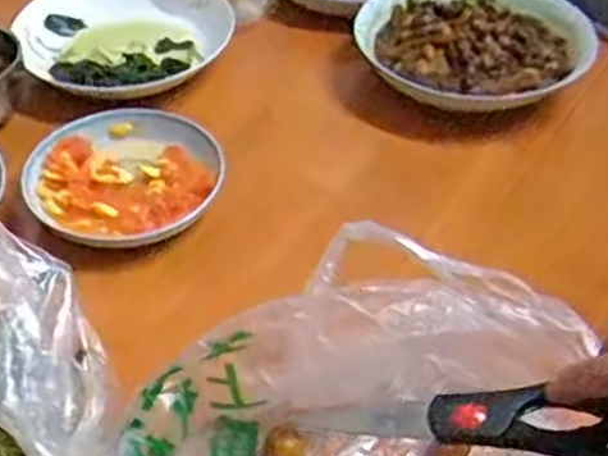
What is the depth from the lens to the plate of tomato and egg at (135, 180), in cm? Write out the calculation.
Edge pixels: (20, 180), (224, 180)
Actual size across the line of sight: about 16.0 cm
Apparent size = 224 - 20 = 204 px
Focal length: about 810 px
Distance = focal length * actual size / apparent size = 810 * 16.0 / 204 = 63.5 cm
